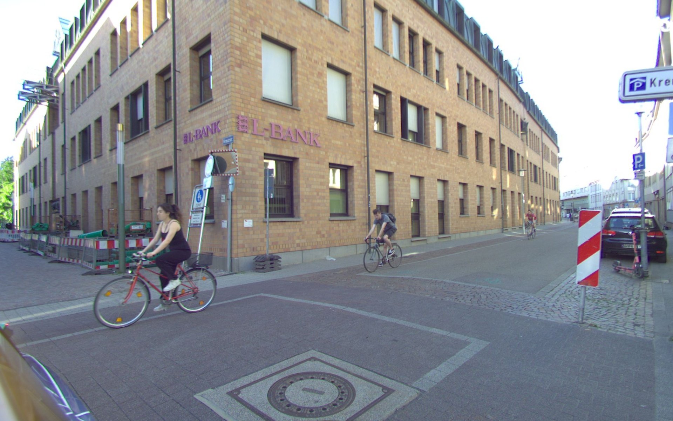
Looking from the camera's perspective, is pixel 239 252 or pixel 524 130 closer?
pixel 239 252

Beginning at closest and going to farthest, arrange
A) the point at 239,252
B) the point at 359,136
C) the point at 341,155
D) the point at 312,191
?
the point at 239,252
the point at 312,191
the point at 341,155
the point at 359,136

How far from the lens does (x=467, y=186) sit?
75.9 feet

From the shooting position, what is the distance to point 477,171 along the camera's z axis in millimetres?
24447

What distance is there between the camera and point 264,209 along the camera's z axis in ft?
35.7

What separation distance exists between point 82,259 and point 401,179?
13.5 m

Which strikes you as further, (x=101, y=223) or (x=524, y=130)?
(x=524, y=130)

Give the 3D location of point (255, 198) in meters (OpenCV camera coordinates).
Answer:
(-2.32, -0.31, 10.65)

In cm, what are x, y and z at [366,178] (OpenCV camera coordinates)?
(149, -128, 1487)

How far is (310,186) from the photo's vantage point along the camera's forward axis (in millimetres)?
12432

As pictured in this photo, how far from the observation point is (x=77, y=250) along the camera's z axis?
13.9 meters

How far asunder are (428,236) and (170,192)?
1272 centimetres

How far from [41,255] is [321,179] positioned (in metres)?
13.5

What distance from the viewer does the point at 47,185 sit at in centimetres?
3027

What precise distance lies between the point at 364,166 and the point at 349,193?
136cm

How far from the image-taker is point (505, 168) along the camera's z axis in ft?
98.2

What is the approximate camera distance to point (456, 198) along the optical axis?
21.5m

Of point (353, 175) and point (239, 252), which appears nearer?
point (239, 252)

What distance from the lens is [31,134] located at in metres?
36.5

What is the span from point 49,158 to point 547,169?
58.2 m

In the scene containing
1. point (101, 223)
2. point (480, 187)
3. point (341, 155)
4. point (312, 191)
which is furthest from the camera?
point (480, 187)

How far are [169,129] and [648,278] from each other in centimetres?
1507

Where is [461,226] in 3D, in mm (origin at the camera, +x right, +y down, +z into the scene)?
(8177, 1031, 21971)
